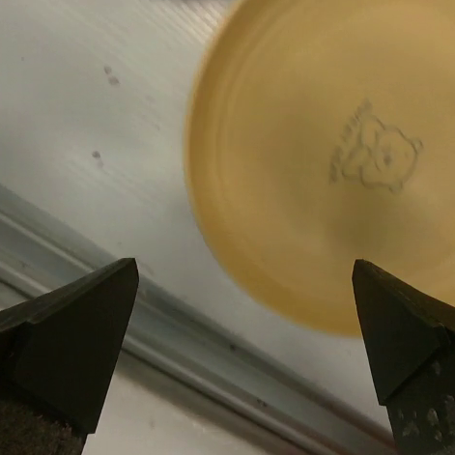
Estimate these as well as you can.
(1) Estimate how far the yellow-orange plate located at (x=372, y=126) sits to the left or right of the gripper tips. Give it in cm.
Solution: 6.5 cm to the right
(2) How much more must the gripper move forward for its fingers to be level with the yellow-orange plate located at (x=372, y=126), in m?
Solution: ~0.084 m
